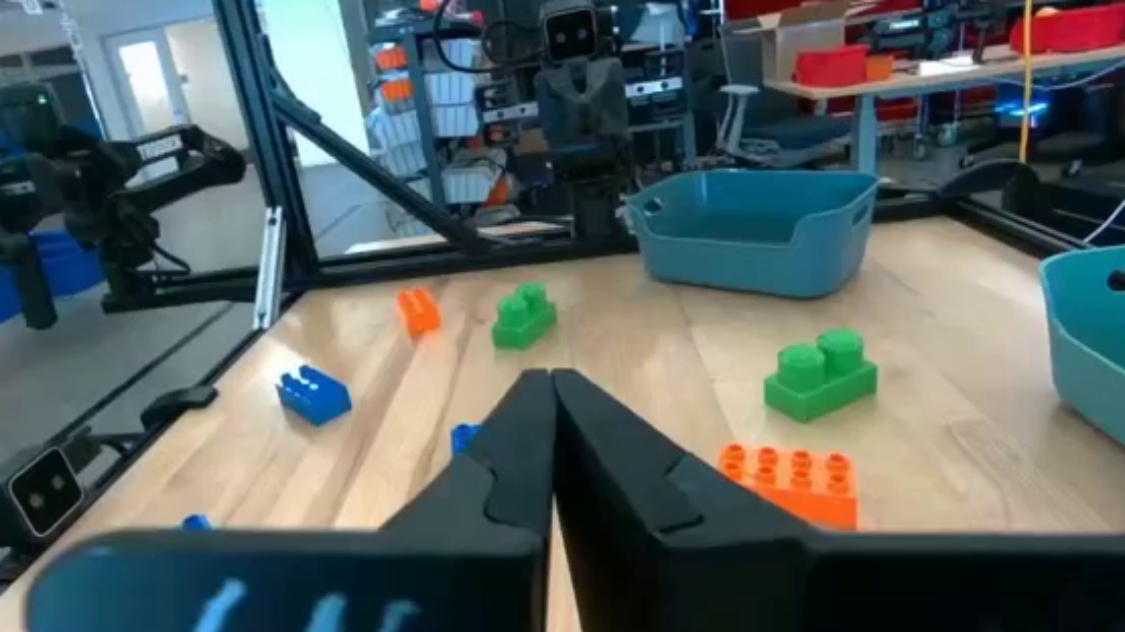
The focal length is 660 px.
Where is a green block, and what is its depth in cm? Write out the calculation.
Position in the image: (827, 376)
Edge pixels: (766, 398), (863, 356)
Size in pixels = sqrt((863 - 766)^2 + (398 - 356)^2) = 106 px
Physical size ≈ 6.2 cm
Distance = focal length * physical size / size in pixels = 660 * 6.2 / 106 = 38.6 cm
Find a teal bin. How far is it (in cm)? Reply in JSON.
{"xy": [768, 216], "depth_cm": 65.5}
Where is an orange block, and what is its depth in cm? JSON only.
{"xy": [803, 480], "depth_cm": 31.6}
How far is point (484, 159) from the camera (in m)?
3.144
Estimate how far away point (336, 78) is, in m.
4.570
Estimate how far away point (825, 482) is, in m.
0.312
